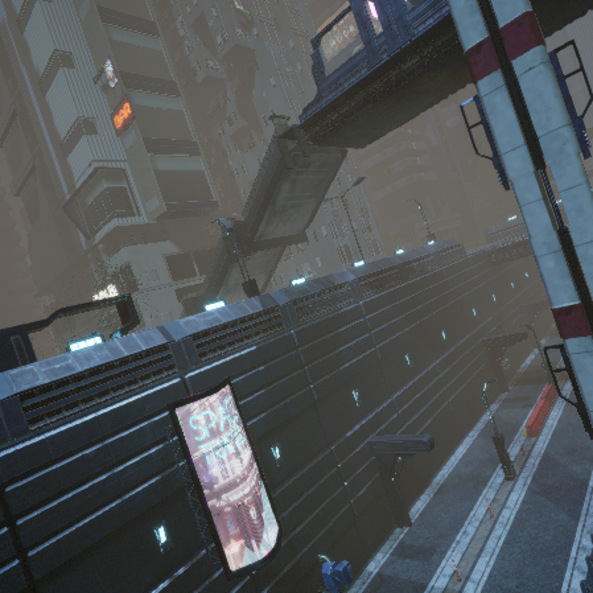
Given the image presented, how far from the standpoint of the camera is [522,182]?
13.2 m

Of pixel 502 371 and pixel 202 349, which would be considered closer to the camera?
pixel 202 349

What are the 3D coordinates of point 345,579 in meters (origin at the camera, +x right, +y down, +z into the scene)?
(1.47, 8.21, 12.31)

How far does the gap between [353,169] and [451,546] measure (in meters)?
44.4

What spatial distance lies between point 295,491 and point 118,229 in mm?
27857

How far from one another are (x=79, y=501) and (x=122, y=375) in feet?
13.3

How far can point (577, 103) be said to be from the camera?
63.6 m

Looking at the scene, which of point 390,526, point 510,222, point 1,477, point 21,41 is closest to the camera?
point 1,477

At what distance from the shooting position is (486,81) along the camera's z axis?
13258mm

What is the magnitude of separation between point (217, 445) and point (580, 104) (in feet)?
251

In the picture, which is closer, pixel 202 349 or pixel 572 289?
pixel 572 289

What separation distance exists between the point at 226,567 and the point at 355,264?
19165 mm

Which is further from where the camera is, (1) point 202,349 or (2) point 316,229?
(2) point 316,229

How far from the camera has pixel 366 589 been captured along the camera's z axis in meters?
18.9

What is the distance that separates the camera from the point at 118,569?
13727 mm

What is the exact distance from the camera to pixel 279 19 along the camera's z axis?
52.8m

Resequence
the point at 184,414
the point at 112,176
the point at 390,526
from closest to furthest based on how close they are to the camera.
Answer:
the point at 184,414 → the point at 390,526 → the point at 112,176

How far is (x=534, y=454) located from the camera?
24.1 m

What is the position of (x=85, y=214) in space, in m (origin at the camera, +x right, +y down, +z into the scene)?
(-19.82, -7.80, 41.80)

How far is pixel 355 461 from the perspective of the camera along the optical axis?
21.5 m

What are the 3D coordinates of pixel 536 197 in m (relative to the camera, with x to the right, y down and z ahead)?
(7.81, -3.21, 13.05)

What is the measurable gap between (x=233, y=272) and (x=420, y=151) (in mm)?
55856

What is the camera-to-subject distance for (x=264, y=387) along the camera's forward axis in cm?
1907
